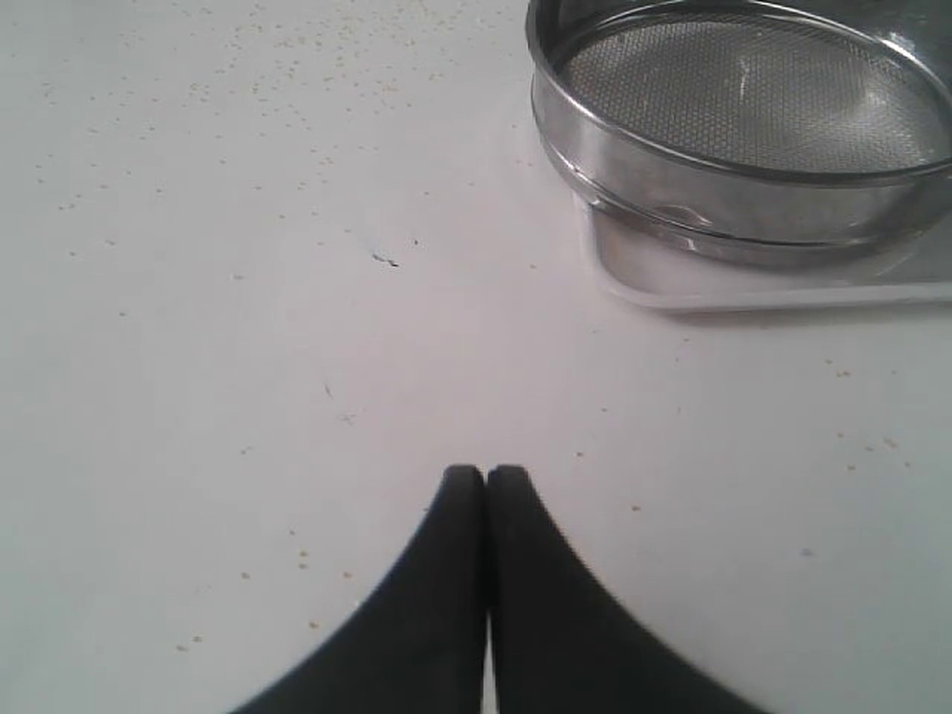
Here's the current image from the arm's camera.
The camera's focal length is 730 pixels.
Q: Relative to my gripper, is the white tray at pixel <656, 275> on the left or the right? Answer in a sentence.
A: Measured against the claw, the white tray at pixel <656, 275> lies right.
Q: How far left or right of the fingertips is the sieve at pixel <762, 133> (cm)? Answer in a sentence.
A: Relative to the jaws, the side-to-side position of the sieve at pixel <762, 133> is 13.1 cm right.
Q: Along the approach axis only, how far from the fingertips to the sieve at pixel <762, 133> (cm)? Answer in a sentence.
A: The forward distance from the fingertips along the tool axis to the sieve at pixel <762, 133> is 24.7 cm.
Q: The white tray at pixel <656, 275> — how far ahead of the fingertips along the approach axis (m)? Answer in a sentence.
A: The white tray at pixel <656, 275> lies ahead of the gripper tips, along the gripper axis, by 0.192 m.
